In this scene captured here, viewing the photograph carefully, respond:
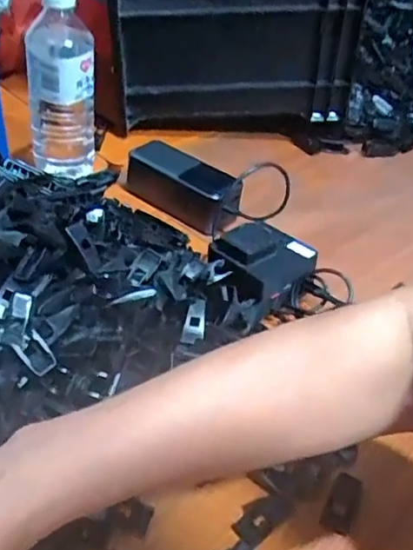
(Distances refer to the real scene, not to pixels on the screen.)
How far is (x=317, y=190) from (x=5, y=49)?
50.5 cm

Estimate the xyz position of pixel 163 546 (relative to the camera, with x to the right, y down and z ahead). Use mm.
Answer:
(-28, 171, 360)

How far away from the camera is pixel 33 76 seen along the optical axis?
581 mm

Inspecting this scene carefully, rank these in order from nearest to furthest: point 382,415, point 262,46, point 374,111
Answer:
point 382,415, point 262,46, point 374,111

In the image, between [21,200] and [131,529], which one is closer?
[131,529]

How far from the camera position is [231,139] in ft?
2.598

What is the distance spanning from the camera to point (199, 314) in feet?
1.511

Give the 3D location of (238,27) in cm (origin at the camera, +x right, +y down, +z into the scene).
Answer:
(4.1, -31.9, 71.8)

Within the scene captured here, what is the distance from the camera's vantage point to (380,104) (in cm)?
84.5

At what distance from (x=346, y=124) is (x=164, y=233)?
366 millimetres

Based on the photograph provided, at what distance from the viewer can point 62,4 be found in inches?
21.69

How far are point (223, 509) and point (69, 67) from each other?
17.52 inches

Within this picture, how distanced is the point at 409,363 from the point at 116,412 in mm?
150

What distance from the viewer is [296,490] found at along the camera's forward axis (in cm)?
38.9

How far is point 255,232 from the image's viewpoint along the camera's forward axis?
521mm

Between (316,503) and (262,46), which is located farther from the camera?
(262,46)

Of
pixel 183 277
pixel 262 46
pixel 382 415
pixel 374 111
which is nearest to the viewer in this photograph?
pixel 382 415

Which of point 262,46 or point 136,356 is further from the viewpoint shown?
point 262,46

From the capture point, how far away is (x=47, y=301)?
418mm

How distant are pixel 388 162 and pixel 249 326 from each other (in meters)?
0.447

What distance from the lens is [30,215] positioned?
1.519ft

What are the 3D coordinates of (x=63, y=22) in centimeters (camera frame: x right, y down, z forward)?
(-15.1, -26.7, 58.3)

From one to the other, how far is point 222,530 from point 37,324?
18.8 cm
